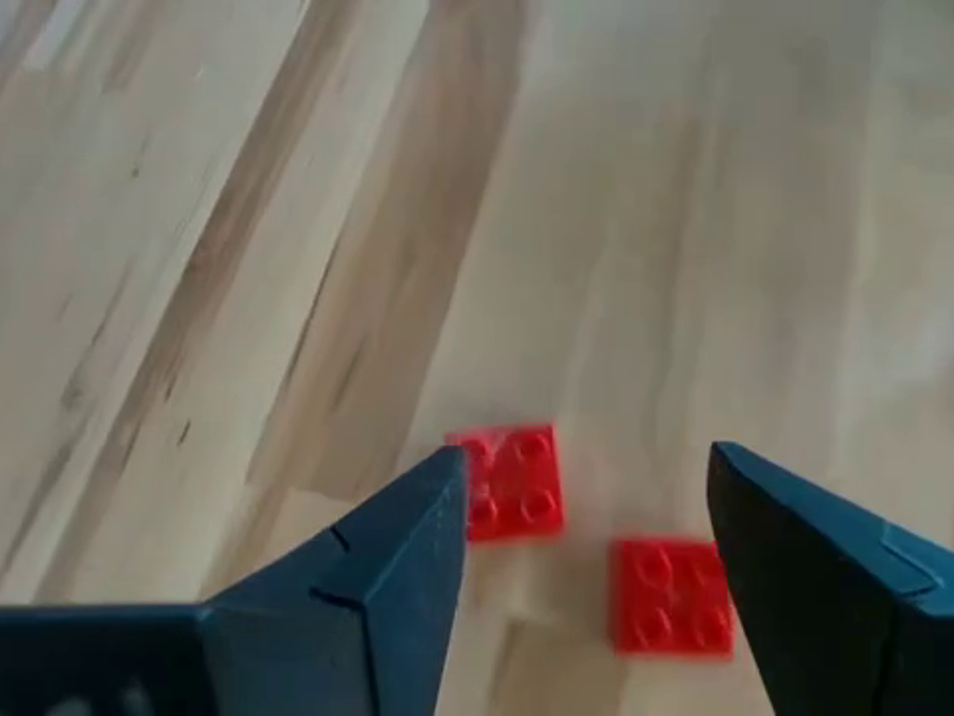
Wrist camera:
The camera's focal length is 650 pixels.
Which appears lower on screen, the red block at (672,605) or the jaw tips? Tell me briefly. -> In the shot, the red block at (672,605) appears lower than the jaw tips.
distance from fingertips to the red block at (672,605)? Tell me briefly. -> Approximately 9.5 cm.
